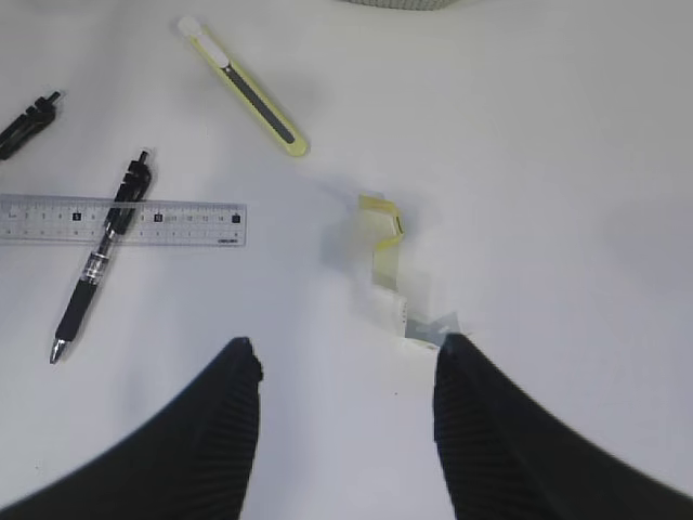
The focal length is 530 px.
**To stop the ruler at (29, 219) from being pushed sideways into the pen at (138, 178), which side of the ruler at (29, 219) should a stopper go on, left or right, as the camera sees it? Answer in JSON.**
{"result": "right"}

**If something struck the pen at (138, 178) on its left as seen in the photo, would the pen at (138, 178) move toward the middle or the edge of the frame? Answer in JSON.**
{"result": "the middle"}

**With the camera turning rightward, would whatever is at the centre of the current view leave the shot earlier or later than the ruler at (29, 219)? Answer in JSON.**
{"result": "later"}

